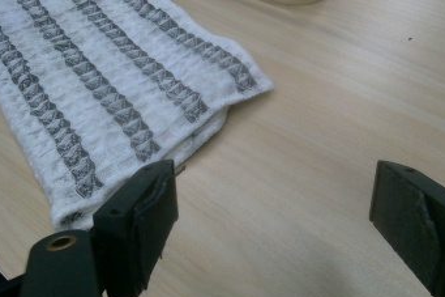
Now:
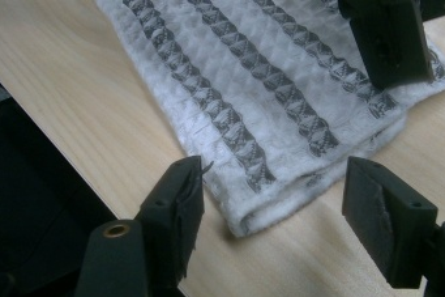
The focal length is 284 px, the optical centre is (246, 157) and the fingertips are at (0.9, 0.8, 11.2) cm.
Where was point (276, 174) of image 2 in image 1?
[104, 181]
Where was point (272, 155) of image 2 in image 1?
[102, 166]
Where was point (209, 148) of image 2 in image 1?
[47, 167]
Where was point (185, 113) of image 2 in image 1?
[35, 141]
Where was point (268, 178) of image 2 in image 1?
[98, 185]
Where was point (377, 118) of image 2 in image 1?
[192, 123]
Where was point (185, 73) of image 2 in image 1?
[44, 109]
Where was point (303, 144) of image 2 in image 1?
[131, 154]
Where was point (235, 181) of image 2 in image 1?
[63, 190]
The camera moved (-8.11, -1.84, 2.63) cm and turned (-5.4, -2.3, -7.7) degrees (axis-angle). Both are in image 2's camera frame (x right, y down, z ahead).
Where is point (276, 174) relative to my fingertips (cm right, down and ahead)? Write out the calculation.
Same point in image 1: (104, 181)
Lens distortion: small
Corrected for the turn = (104, 181) rotated by (5.4, 2.3, 7.7) degrees = (118, 136)
Shift in x = 118 - 276 = -158 px
Pixels from centre = 118 - 246 = -128 px
Depth = (focal length * move right - pixels from centre * move ahead) / shift = (284 * (-8.11) - (-128) * 2.63) / (-158) = (-2303.24 - (-336.64)) / (-158) = -1966.6 / (-158) = 12.4 cm
Right of the camera = (x - centre x) * depth / focal length = (276 - 246) * 12.4 / 284 = 1.3 cm
Down from the camera = (y - centre y) * depth / focal length = (174 - 157) * 12.4 / 284 = 0.7 cm
From the fingertips = (right, down, depth) - fingertips = (1.3, 0.7, 12.4) - (0.9, 0.8, 11.2) = (0.4, -0.1, 1.2) cm
If I closed now, would that point be between the fingertips? maybe
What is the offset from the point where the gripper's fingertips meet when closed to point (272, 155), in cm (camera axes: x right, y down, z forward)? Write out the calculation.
Same point in image 1: (102, 166)
Lens distortion: small
Corrected for the turn = (102, 166) rotated by (5.4, 2.3, 7.7) degrees = (117, 121)
Shift in x = 117 - 272 = -155 px
Pixels from centre = 117 - 246 = -129 px
Depth = (focal length * move right - pixels from centre * move ahead) / shift = (284 * (-8.11) - (-129) * 2.63) / (-155) = (-2303.24 - (-339.27)) / (-155) = -1963.97 / (-155) = 12.7 cm
Right of the camera = (x - centre x) * depth / focal length = (272 - 246) * 12.7 / 284 = 1.2 cm
Down from the camera = (y - centre y) * depth / focal length = (155 - 157) * 12.7 / 284 = -0.1 cm
From the fingertips = (right, down, depth) - fingertips = (1.2, -0.1, 12.7) - (0.9, 0.8, 11.2) = (0.3, -0.9, 1.5) cm
If I closed now, would that point be between the fingertips? no
